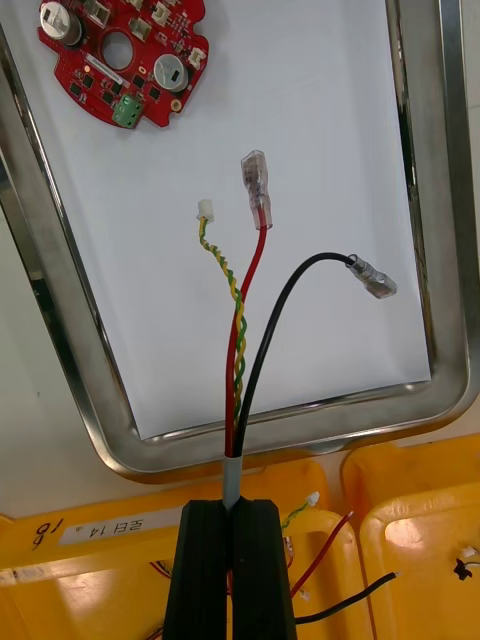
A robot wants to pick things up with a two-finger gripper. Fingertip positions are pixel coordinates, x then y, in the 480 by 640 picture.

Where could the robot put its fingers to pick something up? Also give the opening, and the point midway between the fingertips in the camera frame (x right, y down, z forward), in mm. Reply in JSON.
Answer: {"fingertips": [[202, 288], [257, 262]], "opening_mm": 35, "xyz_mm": [-1, -25, 223]}

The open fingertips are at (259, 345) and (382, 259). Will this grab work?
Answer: Yes

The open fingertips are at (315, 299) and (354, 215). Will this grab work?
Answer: Yes

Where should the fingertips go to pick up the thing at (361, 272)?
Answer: [[311, 290], [412, 256]]

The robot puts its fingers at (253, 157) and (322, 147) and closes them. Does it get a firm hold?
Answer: No

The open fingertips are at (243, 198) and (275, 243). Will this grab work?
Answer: No

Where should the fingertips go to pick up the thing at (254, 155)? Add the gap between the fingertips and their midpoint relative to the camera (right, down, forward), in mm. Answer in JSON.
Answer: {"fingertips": [[232, 221], [287, 221]], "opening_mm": 33, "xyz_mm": [17, -60, 242]}

